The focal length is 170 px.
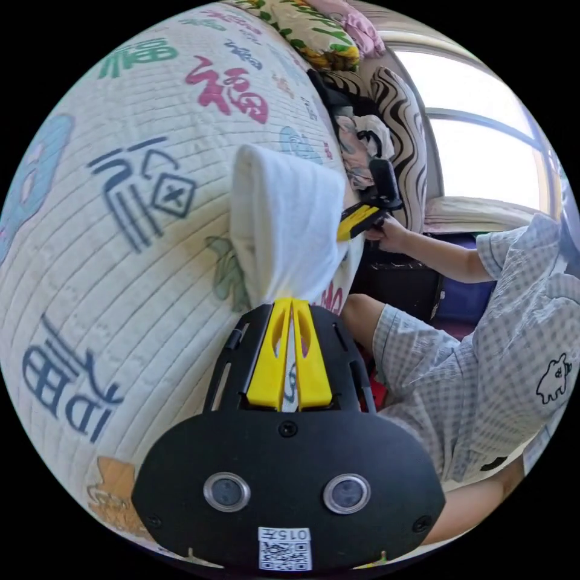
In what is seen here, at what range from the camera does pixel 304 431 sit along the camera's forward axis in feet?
0.146

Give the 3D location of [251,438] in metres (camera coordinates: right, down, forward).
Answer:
(-0.014, 0.046, 0.042)

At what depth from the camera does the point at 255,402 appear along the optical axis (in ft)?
0.196

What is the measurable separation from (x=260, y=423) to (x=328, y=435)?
2.3 centimetres

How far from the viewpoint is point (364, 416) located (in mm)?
48

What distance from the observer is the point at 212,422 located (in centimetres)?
4.5

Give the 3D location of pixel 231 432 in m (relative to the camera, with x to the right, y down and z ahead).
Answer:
(-0.021, 0.045, 0.043)

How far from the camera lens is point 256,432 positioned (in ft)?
0.143

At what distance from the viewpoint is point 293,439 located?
0.138ft

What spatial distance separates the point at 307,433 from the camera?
44mm

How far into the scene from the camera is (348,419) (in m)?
0.047

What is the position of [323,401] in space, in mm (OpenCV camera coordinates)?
(12, 42, 60)

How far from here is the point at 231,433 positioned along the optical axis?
0.140 feet
